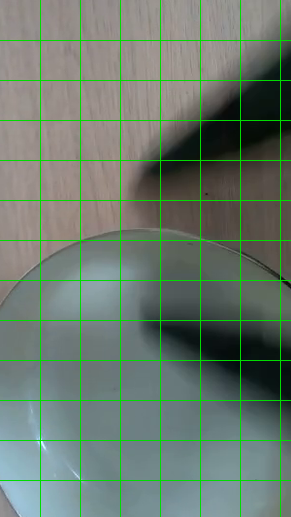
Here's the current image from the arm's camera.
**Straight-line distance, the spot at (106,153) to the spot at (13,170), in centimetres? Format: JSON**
{"answer_cm": 4.0}

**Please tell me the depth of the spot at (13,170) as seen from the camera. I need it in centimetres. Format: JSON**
{"answer_cm": 12.9}

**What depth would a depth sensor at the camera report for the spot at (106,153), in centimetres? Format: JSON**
{"answer_cm": 12.0}

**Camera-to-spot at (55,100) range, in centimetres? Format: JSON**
{"answer_cm": 12.1}

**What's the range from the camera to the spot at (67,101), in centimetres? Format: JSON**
{"answer_cm": 12.0}

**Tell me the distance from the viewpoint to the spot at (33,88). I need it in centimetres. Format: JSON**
{"answer_cm": 12.4}

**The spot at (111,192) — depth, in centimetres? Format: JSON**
{"answer_cm": 12.1}

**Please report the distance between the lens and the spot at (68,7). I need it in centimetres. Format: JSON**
{"answer_cm": 11.7}

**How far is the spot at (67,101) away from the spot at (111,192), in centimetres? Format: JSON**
{"answer_cm": 3.7}

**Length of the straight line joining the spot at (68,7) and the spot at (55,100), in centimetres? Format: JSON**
{"answer_cm": 3.2}

